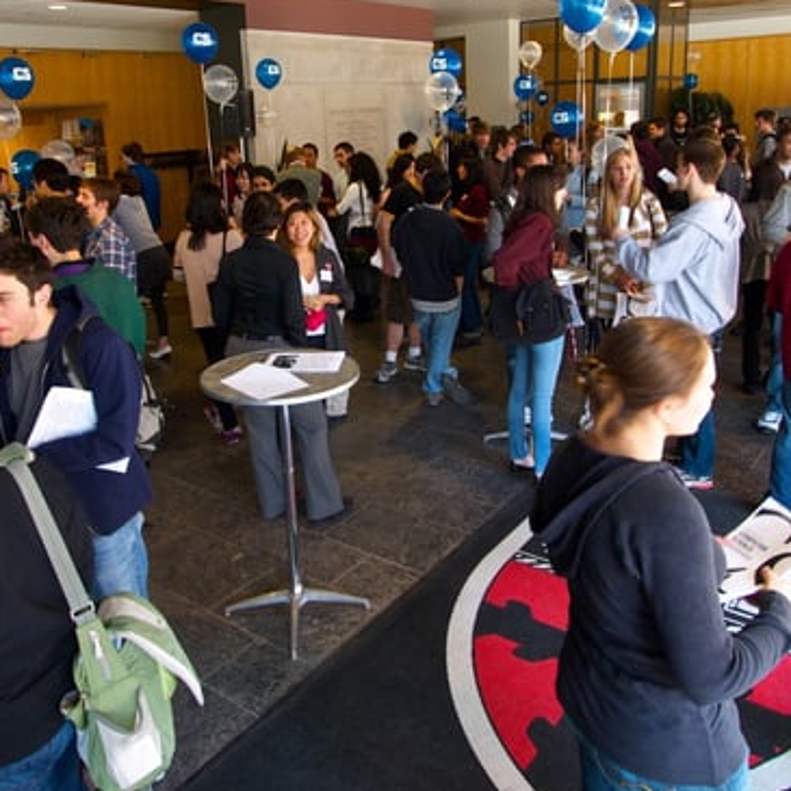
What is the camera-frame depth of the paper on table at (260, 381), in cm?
284.2
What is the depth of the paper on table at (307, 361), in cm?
309.8
